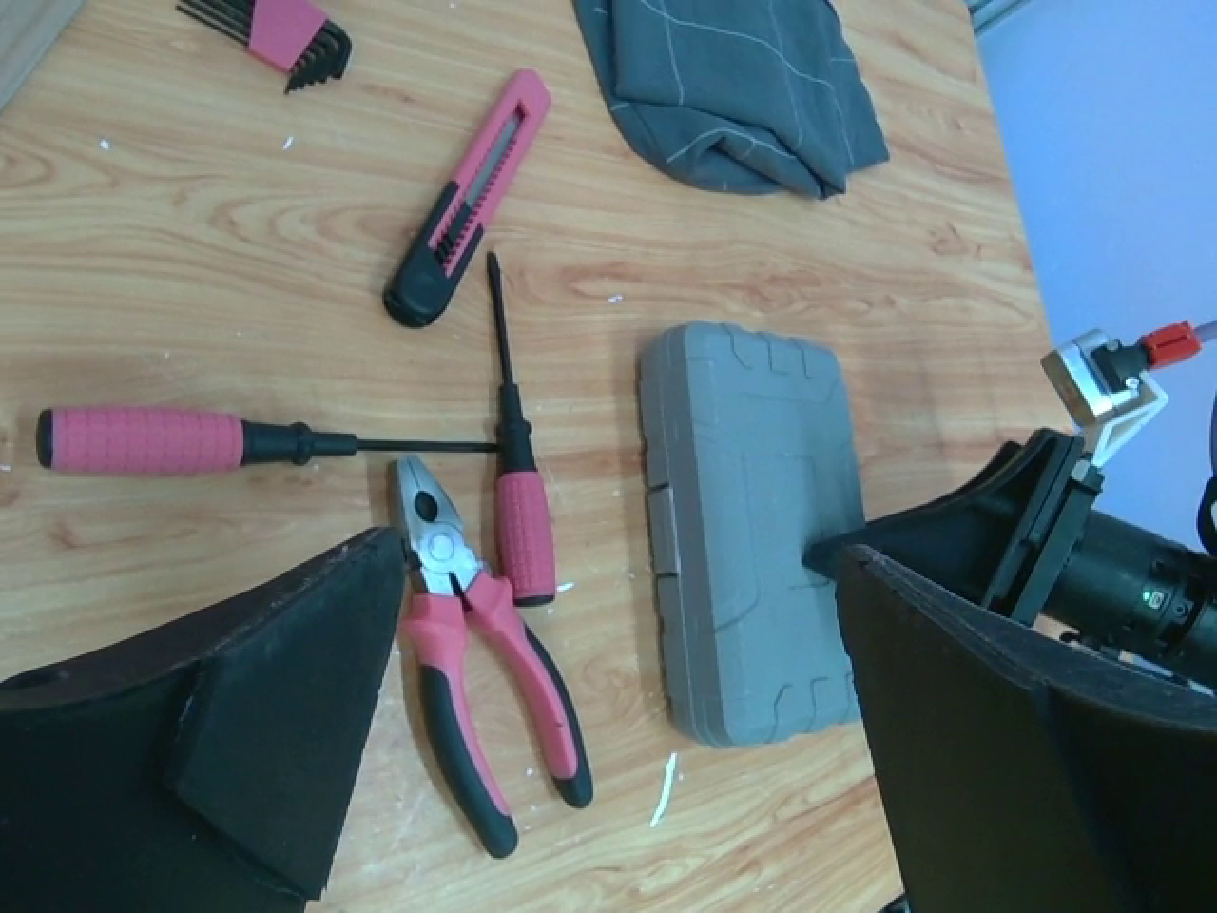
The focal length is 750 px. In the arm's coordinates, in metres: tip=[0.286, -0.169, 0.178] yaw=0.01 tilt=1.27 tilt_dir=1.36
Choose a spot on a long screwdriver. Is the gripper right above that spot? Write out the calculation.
Long screwdriver: at (521, 505)
Spot straight below the gripper: (363, 621)
Error right in the image ~ 0.053 m
Error up in the image ~ 0.050 m
Image right, in the arm's axes = (cos(yaw), sin(yaw)) = (cos(0.01), sin(0.01)) = (1.000, 0.010)
Image up, in the arm's axes = (-sin(yaw), cos(yaw)) = (-0.010, 1.000)
Move = error right * image right + error up * image up = 0.053 * (1.000, 0.010) + 0.050 * (-0.010, 1.000) = (0.052, 0.051) m
New position = tip + move = (0.286, -0.169) + (0.052, 0.051) = (0.338, -0.118) m
Length of the move = sqrt(0.052**2 + 0.051**2) = 0.073 m
Lined up (within 0.02 m)? 0.073 >= 0.02, so no
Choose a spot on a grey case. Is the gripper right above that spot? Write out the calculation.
Grey case: at (746, 409)
Spot straight below the gripper: (363, 621)
Error right in the image ~ 0.151 m
Error up in the image ~ 0.108 m
Image right, in the arm's axes = (cos(yaw), sin(yaw)) = (cos(0.01), sin(0.01)) = (1.000, 0.010)
Image up, in the arm's axes = (-sin(yaw), cos(yaw)) = (-0.010, 1.000)
Move = error right * image right + error up * image up = 0.151 * (1.000, 0.010) + 0.108 * (-0.010, 1.000) = (0.150, 0.110) m
New position = tip + move = (0.286, -0.169) + (0.150, 0.110) = (0.436, -0.059) m
Length of the move = sqrt(0.150**2 + 0.110**2) = 0.186 m
Lined up (within 0.02 m)? 0.186 >= 0.02, so no
